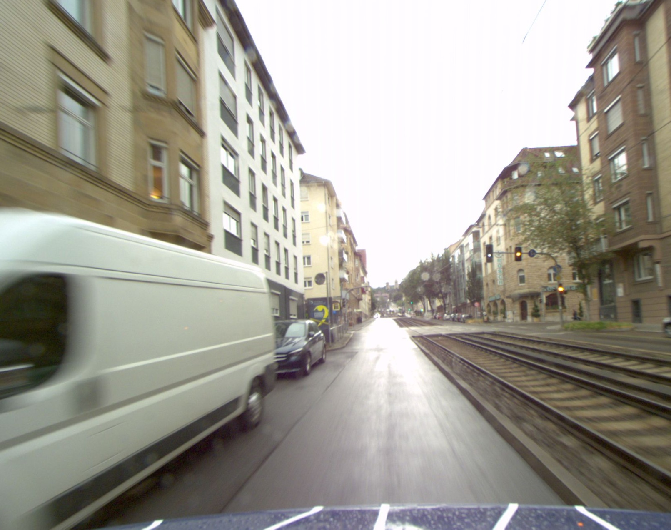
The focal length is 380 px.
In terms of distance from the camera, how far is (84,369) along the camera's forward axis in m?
2.77

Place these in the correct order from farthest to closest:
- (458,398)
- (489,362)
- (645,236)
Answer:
(645,236)
(489,362)
(458,398)

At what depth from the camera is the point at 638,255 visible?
22.1 metres

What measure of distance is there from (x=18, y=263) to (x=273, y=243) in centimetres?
2198

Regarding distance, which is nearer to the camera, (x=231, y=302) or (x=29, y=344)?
(x=29, y=344)

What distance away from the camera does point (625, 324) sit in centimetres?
2311

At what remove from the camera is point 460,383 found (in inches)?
384

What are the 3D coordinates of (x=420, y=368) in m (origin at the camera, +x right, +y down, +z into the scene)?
(3.25, 3.90, 13.67)

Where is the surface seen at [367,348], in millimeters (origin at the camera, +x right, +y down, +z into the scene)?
(1714, 4232, 18774)

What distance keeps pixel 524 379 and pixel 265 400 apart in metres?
7.50

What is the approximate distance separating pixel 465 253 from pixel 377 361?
6699 cm

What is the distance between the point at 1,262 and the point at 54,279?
0.93ft

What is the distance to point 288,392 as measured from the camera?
8737mm

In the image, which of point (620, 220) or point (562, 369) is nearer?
point (562, 369)

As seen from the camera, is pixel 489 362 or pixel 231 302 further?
pixel 489 362

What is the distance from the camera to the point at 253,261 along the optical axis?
20654 millimetres

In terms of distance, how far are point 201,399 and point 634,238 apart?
85.7ft

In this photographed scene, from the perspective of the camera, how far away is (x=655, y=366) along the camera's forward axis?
30.7 feet

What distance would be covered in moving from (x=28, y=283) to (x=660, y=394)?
365 inches

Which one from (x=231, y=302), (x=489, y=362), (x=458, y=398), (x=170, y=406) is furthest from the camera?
(x=489, y=362)

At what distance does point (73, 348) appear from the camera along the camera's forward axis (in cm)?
274

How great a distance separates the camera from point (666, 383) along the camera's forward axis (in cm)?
793

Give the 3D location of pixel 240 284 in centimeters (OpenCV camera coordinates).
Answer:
(-130, 32, 566)
